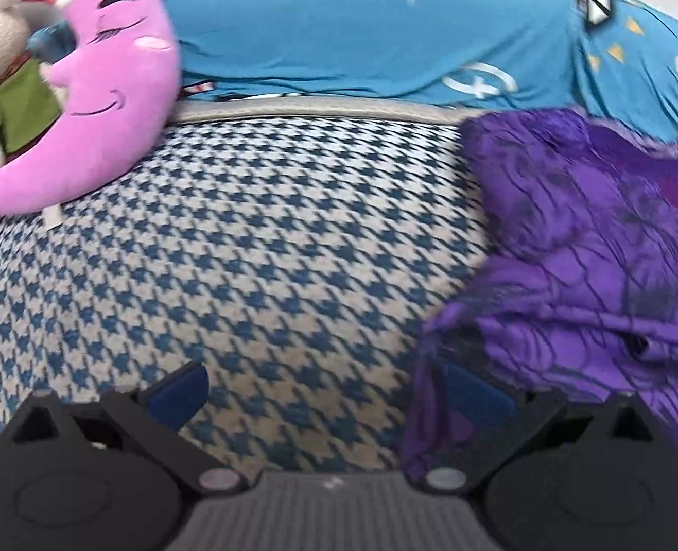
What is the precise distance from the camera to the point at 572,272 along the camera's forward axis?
178mm

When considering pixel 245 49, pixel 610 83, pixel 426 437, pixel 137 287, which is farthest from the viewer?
pixel 245 49

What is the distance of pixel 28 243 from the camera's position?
260 millimetres

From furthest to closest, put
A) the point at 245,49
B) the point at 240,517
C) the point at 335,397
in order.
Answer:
1. the point at 245,49
2. the point at 335,397
3. the point at 240,517

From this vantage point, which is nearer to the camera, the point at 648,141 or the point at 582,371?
the point at 582,371

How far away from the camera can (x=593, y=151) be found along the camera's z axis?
0.29 metres

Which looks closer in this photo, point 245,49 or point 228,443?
point 228,443

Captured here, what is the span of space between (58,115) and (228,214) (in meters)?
0.29

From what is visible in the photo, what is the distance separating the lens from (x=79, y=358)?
20.5cm

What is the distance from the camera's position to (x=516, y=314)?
178mm

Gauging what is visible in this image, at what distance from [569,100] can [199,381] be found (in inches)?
16.38

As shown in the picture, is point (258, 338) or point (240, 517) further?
point (258, 338)

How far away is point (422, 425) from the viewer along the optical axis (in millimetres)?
162

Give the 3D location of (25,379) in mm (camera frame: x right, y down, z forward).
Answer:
(-211, 71, 188)

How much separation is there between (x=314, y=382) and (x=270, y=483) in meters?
0.13

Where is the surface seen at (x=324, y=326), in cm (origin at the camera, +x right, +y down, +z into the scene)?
(-0.8, 2.9, 21.5)

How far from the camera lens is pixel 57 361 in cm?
20.0

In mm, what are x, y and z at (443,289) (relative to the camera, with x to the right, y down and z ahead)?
(64, 8, 228)

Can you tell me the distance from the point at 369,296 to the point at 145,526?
19.1 cm

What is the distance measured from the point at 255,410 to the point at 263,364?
0.091 ft

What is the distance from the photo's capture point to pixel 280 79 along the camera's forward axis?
15.28 inches

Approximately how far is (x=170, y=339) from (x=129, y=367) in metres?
0.03

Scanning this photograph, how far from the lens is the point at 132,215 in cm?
28.9
